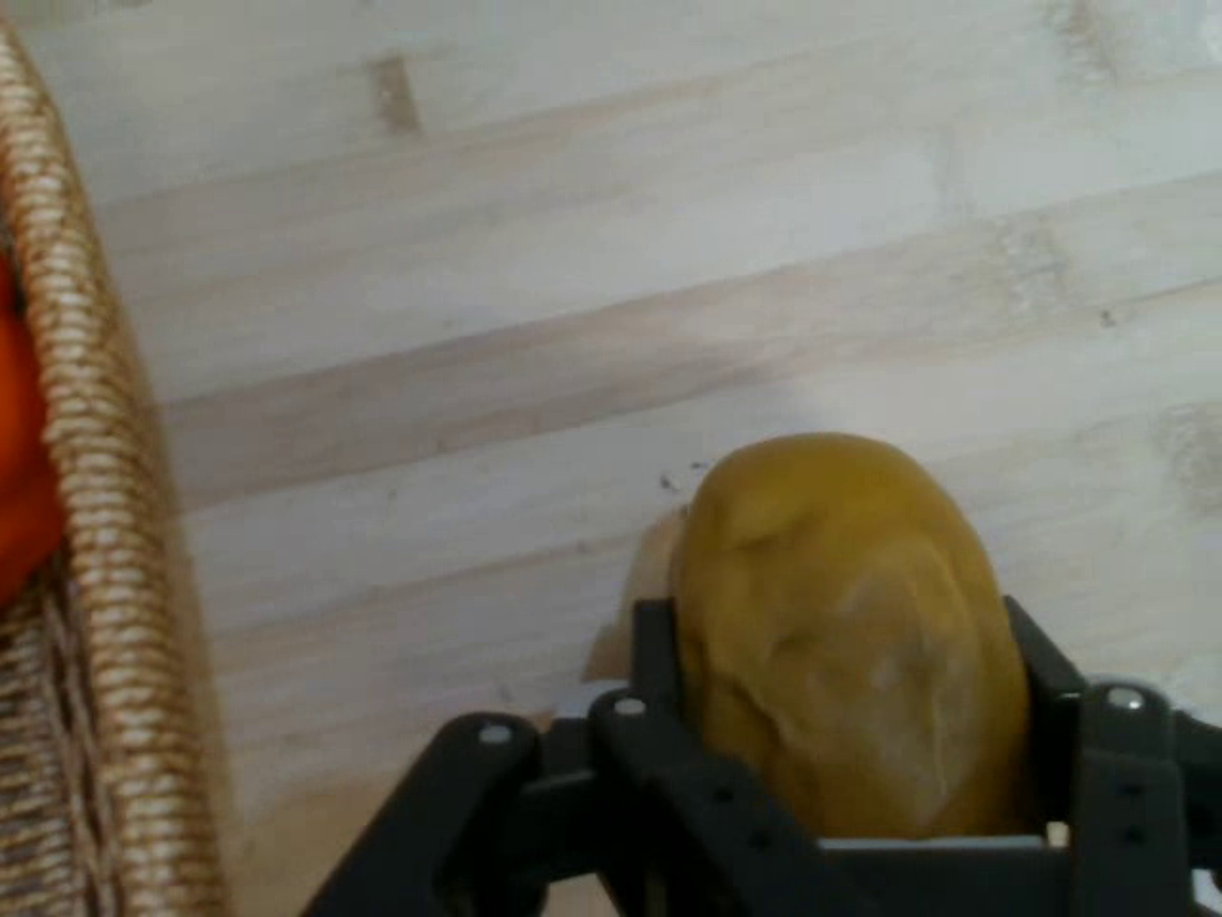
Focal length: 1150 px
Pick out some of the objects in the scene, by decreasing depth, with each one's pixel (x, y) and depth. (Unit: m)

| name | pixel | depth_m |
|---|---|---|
| wicker basket | [104, 809] | 0.202 |
| orange pepper | [31, 512] | 0.178 |

